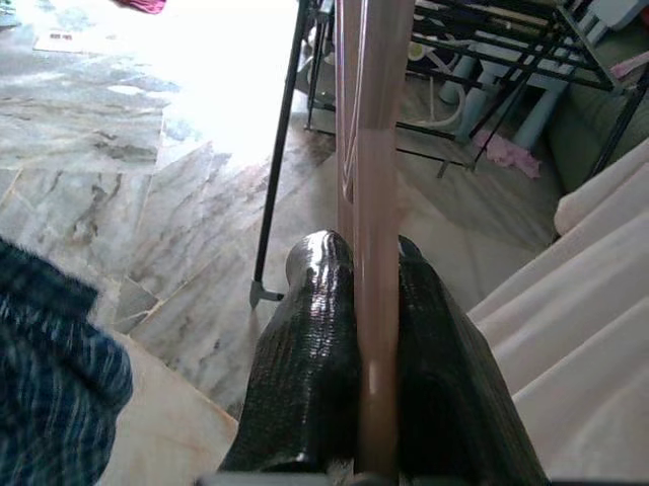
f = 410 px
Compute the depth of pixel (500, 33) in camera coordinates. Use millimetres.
960 mm.
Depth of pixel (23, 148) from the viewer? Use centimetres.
104.0 cm.
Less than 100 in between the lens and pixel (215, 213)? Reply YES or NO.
YES.
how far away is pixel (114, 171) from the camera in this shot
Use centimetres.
104.5 cm.
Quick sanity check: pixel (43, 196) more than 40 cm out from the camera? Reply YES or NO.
YES.
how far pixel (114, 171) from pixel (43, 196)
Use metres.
0.166 m.
